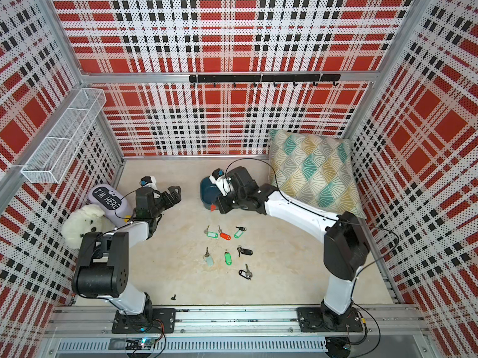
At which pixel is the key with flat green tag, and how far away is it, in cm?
(214, 235), 94.8 cm
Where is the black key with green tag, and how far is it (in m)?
(239, 233), 0.954 m
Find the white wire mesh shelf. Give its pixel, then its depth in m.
(50, 161), 0.701 m
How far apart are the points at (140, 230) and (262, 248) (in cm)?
50.2
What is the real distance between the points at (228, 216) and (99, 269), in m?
0.620
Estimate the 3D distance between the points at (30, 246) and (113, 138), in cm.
64.0
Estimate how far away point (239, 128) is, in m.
1.160
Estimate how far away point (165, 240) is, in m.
0.936
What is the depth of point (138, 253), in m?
0.905
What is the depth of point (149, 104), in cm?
103.4
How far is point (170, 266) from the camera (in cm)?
87.5
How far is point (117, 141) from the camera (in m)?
1.202
